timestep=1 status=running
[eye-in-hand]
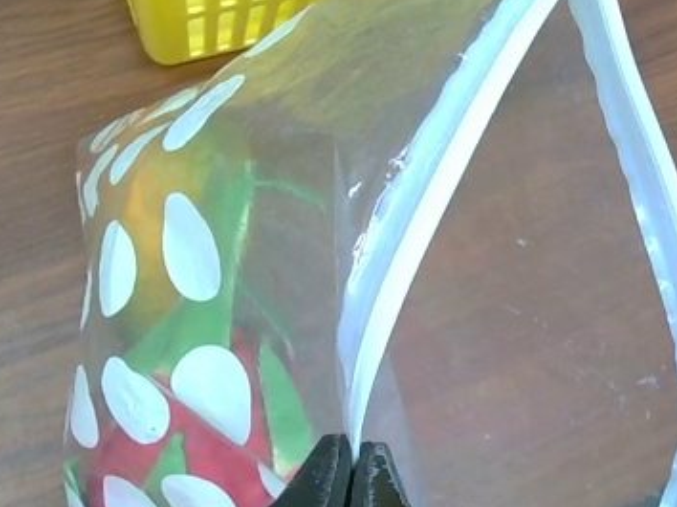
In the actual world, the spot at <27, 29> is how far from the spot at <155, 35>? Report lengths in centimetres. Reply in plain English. approx 7.7 cm
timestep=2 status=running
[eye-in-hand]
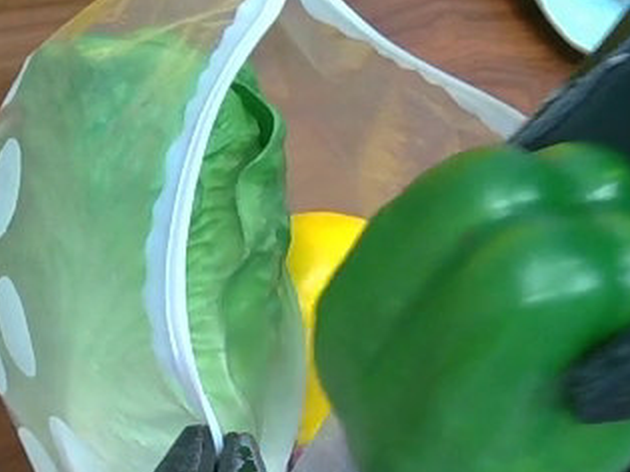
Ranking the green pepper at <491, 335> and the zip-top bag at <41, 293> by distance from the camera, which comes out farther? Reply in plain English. The farther one is the zip-top bag.
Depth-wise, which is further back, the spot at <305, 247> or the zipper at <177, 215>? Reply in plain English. I think the spot at <305, 247>.
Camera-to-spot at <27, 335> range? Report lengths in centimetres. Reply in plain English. That's 20.6 cm.
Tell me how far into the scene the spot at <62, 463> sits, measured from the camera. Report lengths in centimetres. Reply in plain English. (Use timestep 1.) It's about 34.5 cm away.
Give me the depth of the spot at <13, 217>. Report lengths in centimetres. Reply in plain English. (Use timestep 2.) Looks like 21.5 cm.
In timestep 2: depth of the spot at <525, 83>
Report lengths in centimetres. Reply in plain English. Depth: 60.0 cm.
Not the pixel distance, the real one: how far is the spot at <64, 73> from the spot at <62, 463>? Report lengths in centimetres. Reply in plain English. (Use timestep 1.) 19.0 cm or so.
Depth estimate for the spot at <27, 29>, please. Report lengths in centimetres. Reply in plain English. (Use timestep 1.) Depth: 38.9 cm.
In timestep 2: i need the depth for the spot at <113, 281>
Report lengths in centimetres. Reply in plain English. I'd say 16.6 cm.
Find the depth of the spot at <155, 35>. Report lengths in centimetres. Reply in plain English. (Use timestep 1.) It's about 35.6 cm away.
